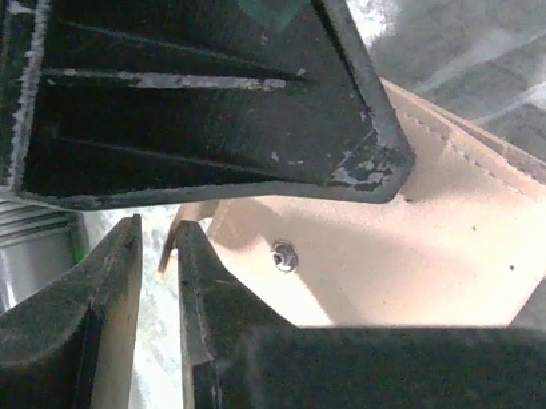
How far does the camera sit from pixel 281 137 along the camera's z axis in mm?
107

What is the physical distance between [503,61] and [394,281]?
0.05 m

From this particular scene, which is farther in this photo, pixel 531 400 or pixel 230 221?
pixel 230 221

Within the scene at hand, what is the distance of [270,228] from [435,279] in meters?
0.04

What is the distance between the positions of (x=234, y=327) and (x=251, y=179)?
3.6cm

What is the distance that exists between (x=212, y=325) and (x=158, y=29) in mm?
45

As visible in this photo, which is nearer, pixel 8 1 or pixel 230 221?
pixel 8 1

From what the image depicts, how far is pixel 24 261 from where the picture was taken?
25.6 cm

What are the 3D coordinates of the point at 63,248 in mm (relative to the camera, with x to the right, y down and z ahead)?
(-100, 21, 268)

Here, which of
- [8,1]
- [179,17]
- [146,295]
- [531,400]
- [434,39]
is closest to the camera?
[531,400]

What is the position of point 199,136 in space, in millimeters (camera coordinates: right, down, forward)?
(-13, -12, 102)

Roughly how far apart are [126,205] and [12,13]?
0.04m

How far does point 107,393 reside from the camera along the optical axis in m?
0.09

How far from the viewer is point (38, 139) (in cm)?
8.9

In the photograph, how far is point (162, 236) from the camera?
0.759 ft

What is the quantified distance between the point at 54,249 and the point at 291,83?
0.660 ft

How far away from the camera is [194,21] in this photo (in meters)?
0.09

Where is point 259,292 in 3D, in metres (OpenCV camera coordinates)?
(-0.004, 0.024, 0.163)

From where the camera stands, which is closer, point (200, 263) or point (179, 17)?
point (179, 17)

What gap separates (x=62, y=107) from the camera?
0.296 feet

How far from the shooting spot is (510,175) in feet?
0.38

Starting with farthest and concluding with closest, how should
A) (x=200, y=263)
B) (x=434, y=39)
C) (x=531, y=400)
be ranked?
(x=434, y=39)
(x=200, y=263)
(x=531, y=400)

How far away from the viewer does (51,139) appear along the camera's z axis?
9.2 centimetres
